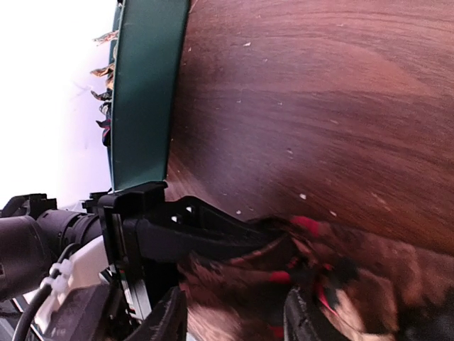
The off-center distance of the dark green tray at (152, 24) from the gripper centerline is 3.7 inches to the left.
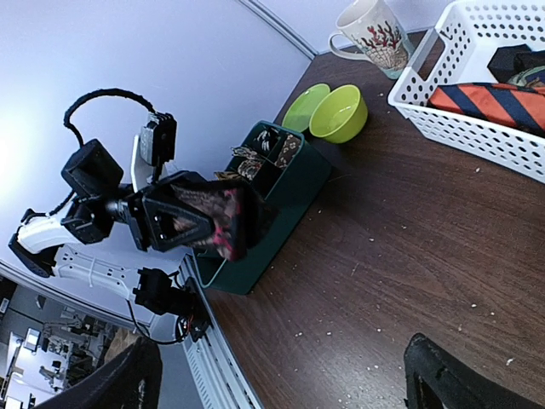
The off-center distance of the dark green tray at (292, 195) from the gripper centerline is 0.9 inches to the right.
